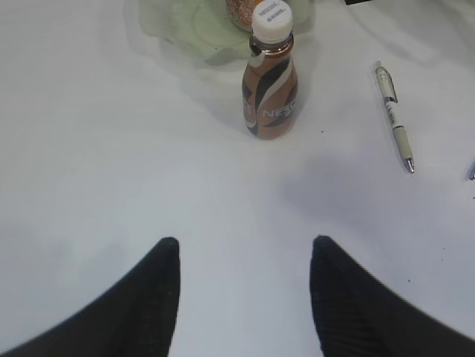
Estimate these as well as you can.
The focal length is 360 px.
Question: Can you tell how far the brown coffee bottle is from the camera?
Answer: The depth is 33.3 cm.

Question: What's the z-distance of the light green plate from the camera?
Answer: Depth: 49.3 cm.

